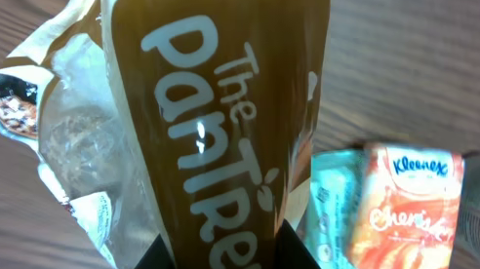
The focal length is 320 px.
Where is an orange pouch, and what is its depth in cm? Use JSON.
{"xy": [400, 246], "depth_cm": 17.8}
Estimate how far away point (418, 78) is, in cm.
21.0
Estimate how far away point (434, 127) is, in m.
0.213
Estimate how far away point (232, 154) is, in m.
0.064
